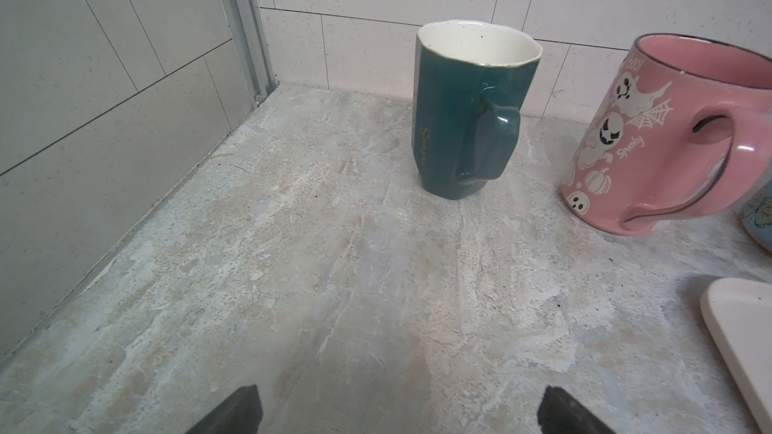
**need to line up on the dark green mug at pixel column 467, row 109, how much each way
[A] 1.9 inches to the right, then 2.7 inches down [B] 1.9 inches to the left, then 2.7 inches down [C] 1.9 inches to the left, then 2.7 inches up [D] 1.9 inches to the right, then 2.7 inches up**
[D] 1.9 inches to the right, then 2.7 inches up

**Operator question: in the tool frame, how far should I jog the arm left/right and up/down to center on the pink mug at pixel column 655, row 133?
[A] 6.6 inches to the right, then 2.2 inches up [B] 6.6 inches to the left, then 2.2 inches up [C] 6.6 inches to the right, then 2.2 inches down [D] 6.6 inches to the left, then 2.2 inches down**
[A] 6.6 inches to the right, then 2.2 inches up

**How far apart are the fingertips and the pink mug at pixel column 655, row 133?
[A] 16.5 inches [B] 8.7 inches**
[B] 8.7 inches

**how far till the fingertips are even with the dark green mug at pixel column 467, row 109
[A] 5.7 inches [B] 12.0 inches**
[A] 5.7 inches

